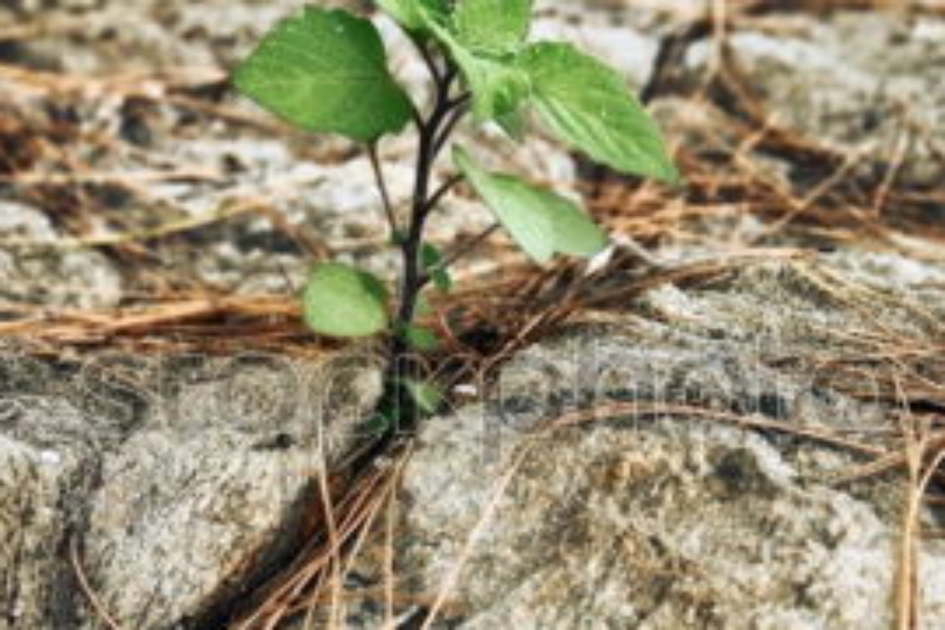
Do you know how wide the green leaf located at (327, 75) is? In m, please.
0.028
So how far is the young sprout located at (460, 92) from the green leaf located at (327, 75)? In m, please.
0.058
